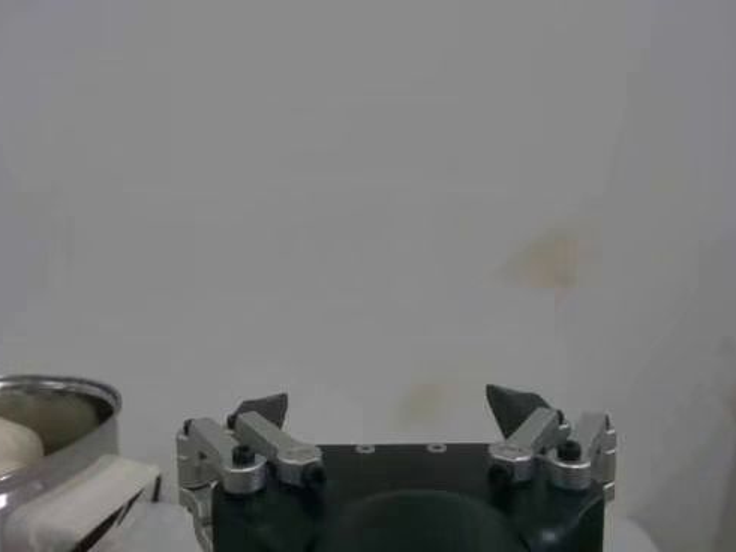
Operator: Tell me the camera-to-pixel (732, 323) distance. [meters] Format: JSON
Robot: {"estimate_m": 0.570}
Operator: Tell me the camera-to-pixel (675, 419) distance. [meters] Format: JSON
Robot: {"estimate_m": 0.588}
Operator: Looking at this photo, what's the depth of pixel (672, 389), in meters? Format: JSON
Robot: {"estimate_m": 0.584}
